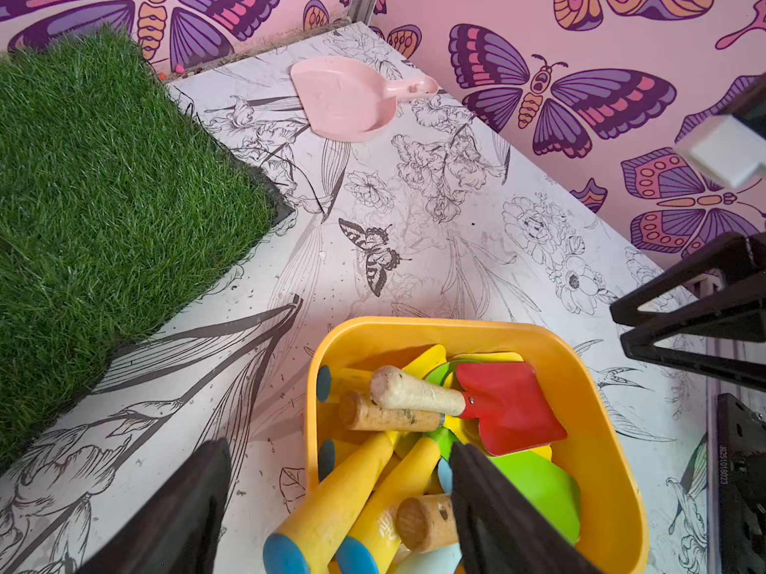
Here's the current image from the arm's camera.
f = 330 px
Looking at the image, how far left or right of the fingertips is the yellow box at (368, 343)? I need it in metres.
Answer:
Right: 0.018 meters.
Teleop check — nudging the hand 0.07 meters forward, would it still be short of the yellow box? Reply YES or NO.
Answer:
YES.
